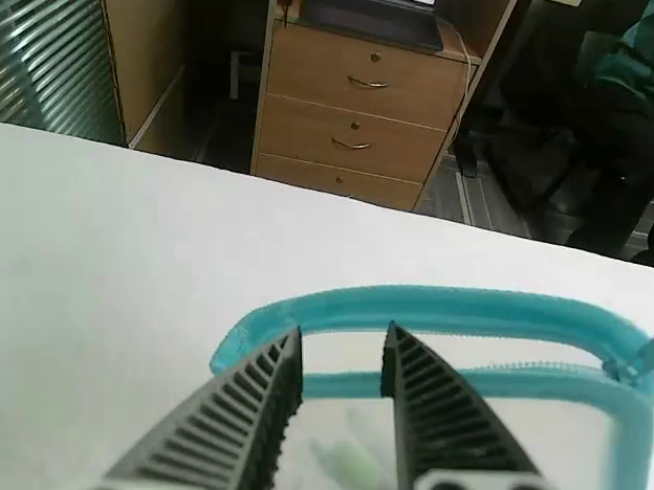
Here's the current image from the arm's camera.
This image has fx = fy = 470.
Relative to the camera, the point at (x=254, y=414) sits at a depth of 0.10 m.
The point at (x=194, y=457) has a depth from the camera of 0.09 m.
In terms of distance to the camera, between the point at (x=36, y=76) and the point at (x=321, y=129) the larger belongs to the point at (x=321, y=129).
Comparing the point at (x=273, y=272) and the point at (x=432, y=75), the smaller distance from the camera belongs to the point at (x=273, y=272).
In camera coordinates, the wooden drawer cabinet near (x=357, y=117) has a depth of 1.37 m.
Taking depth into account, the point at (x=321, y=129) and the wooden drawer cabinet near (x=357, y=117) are 0.11 m apart.
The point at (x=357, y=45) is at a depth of 1.22 m.
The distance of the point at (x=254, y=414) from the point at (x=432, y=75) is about 1.31 m.
